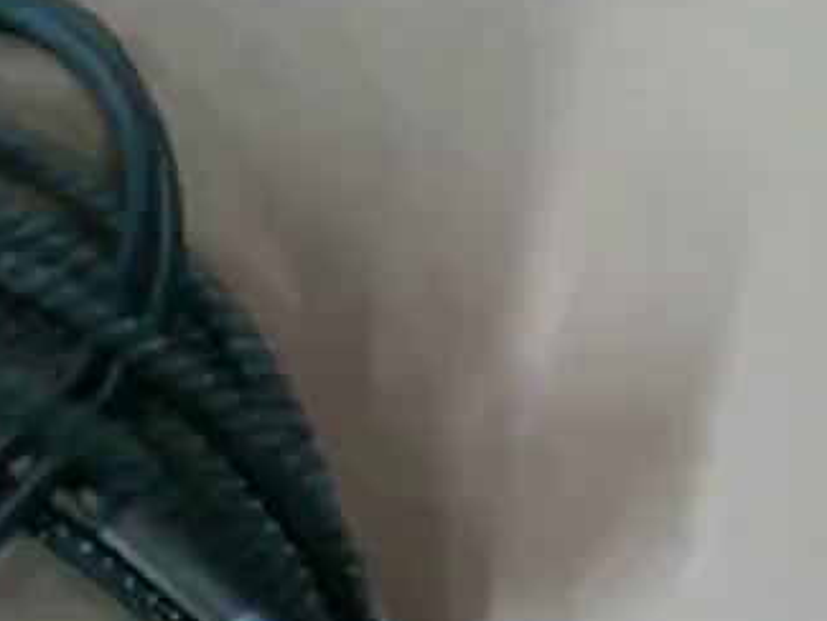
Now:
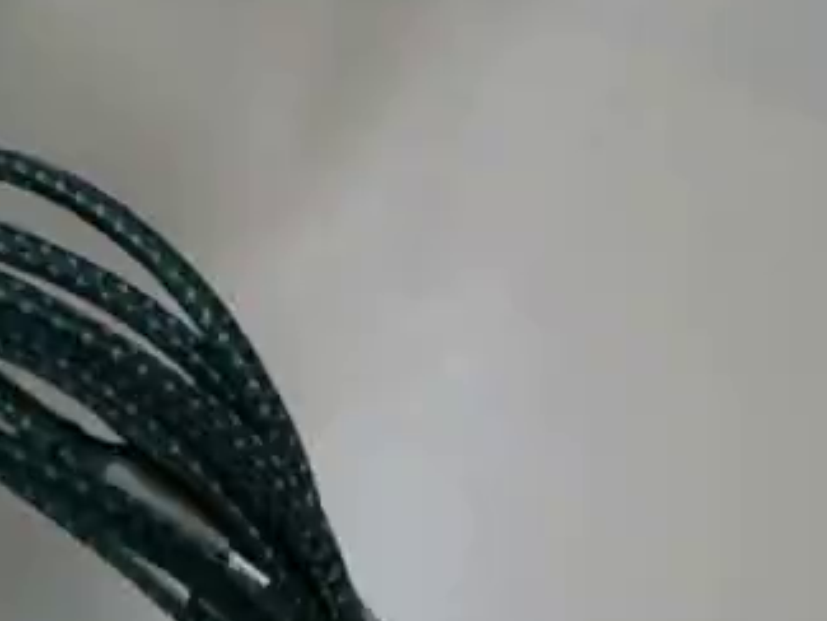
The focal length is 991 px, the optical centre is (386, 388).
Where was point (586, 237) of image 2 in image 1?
out of view
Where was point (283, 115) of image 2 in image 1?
[660, 176]
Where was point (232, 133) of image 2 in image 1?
[537, 240]
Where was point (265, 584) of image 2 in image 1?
moved
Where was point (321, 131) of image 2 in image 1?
[759, 198]
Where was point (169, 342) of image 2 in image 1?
moved
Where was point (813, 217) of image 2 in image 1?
out of view
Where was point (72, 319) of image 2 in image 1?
moved
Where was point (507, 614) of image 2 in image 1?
out of view
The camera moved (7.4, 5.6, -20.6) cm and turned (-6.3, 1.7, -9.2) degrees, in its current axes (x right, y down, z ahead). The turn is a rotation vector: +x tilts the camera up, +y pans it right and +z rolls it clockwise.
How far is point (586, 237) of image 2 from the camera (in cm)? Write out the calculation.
Match in image 1: out of view, so can't triangulate
Depth by eye ≈ 34.9 cm
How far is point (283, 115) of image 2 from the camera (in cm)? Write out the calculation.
Match in image 1: (660, 176)
Lens distortion: small
Corrected for the turn = (660, 176) rotated by (6.3, -1.7, 9.2) degrees = (675, 107)
Disparity in x = 675 - 283 = 392 px
Pixels from centre = 675 - 386 = 289 px
Depth = (focal length × move right - pixels from centre × move ahead) / disparity = (991 × 7.4 - 289 × (-20.6)) / 392 = (7333.4 - (-5953.4)) / 392 = 13286.8 / 392 = 33.9 cm
